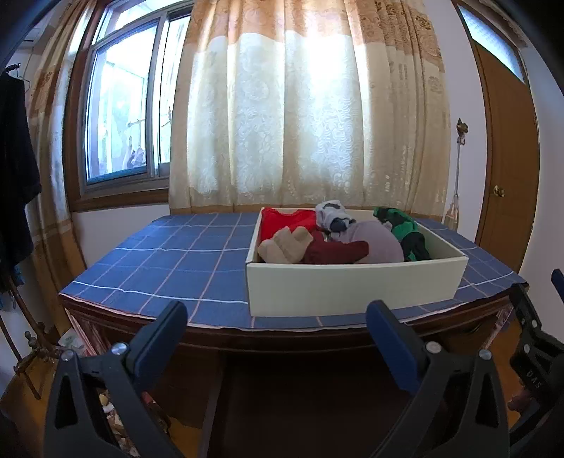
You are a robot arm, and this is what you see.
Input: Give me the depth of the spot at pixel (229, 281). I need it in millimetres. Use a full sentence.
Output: The camera sees the spot at pixel (229, 281) at a depth of 374 millimeters.
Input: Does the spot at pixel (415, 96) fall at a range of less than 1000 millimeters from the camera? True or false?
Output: True.
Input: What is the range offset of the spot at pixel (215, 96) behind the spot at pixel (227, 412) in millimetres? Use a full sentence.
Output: Seen from the camera, the spot at pixel (215, 96) lies further off than the spot at pixel (227, 412) by about 378 millimeters.
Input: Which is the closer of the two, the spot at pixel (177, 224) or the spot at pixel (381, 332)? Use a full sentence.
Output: In the depth comparison of the spot at pixel (177, 224) and the spot at pixel (381, 332), the closer one is the spot at pixel (381, 332).
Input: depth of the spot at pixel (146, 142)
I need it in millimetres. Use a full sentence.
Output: In this image, the depth of the spot at pixel (146, 142) is roughly 768 millimeters.
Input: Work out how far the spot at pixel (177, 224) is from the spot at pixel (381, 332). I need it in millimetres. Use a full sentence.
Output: The estimated distance from the spot at pixel (381, 332) to the spot at pixel (177, 224) is 718 millimeters.
